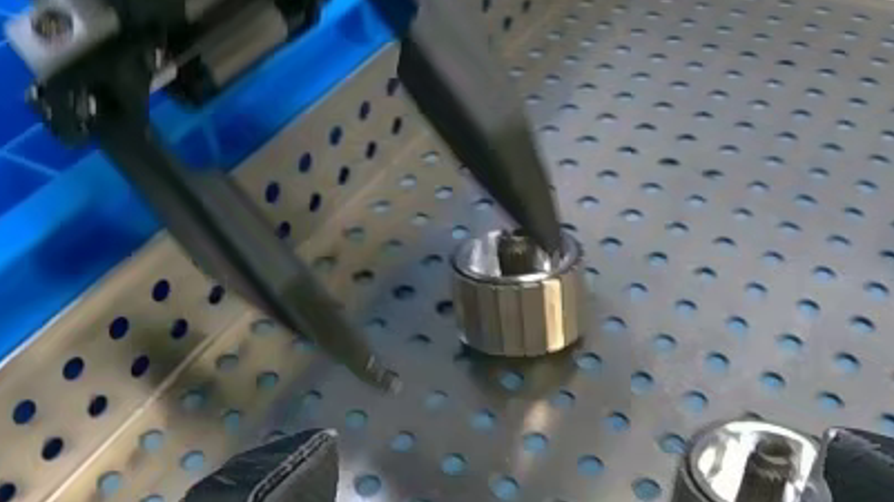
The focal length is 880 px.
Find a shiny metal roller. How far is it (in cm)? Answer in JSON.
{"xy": [520, 297], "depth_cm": 22.9}
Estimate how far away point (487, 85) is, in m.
0.168
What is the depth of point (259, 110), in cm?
24.7
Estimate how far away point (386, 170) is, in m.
0.304
